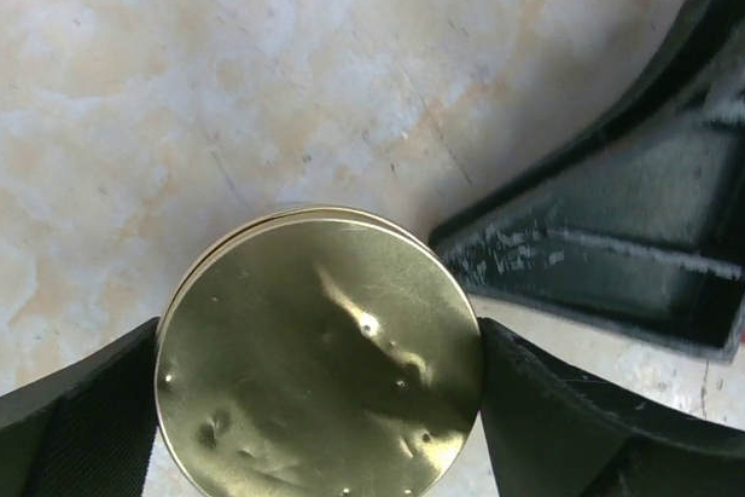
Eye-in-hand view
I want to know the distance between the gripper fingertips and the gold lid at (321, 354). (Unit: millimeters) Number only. 24
